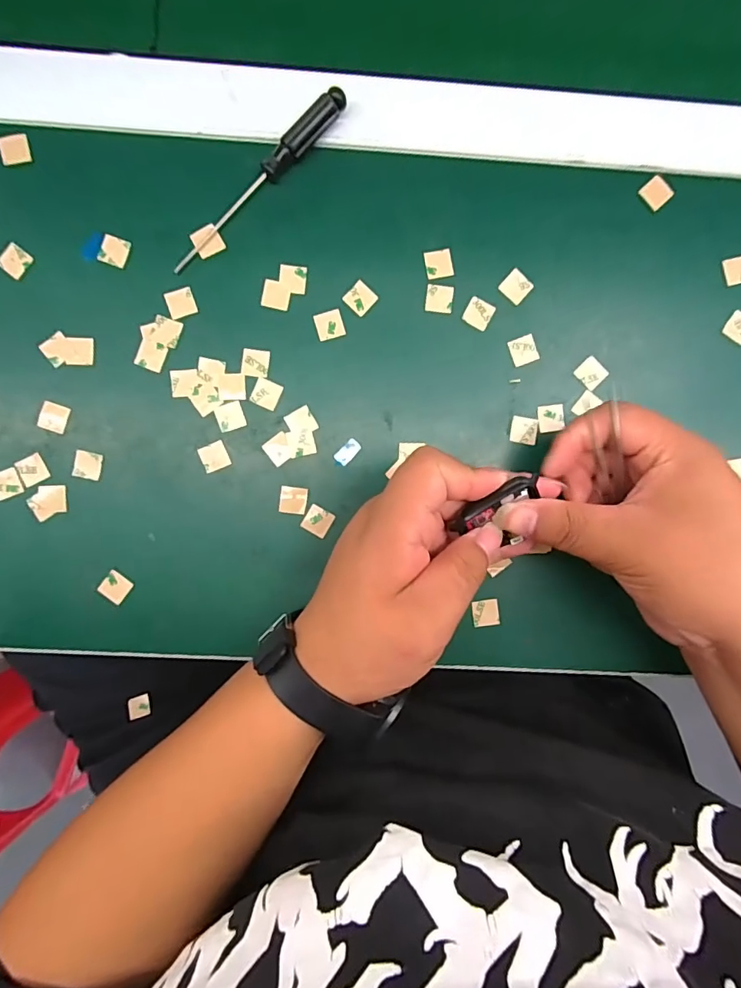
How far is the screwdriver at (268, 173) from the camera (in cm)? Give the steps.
Opposite edges: (343, 91), (174, 273)
Actual span across the line of sight: about 13.9 cm
Apparent span = sqrt((343 - 174)^2 + (273 - 91)^2) = 248 px
Focal length: about 490 px
Distance from the camera = focal length * actual span / apparent span = 490 * 13.9 / 248 = 27.5 cm
